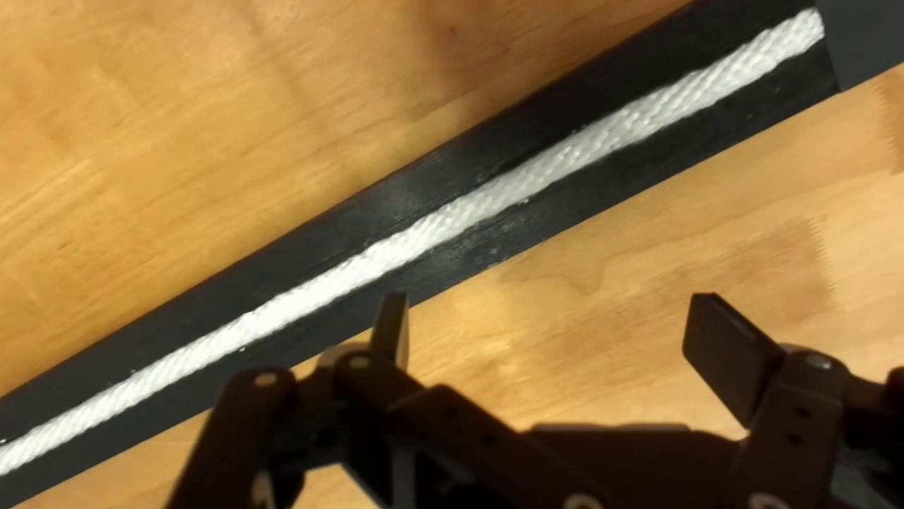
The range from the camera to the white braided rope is 9.5in.
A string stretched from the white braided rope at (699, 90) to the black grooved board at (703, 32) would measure 1.0in.
